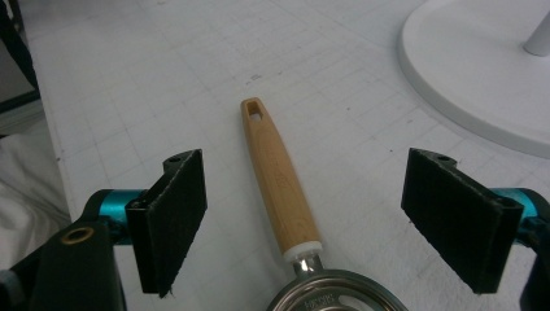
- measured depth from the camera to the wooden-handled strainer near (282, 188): 15.7 cm
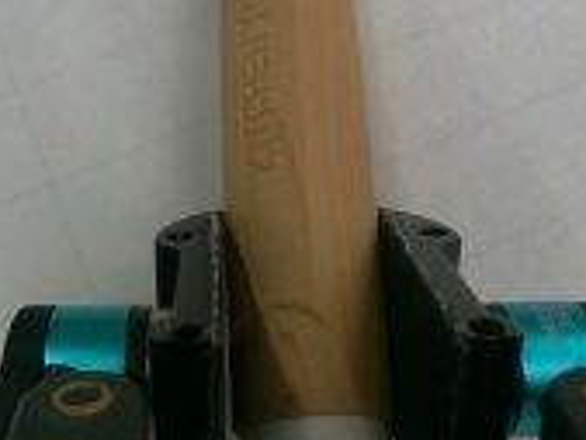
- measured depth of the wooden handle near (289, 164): 9.2 cm
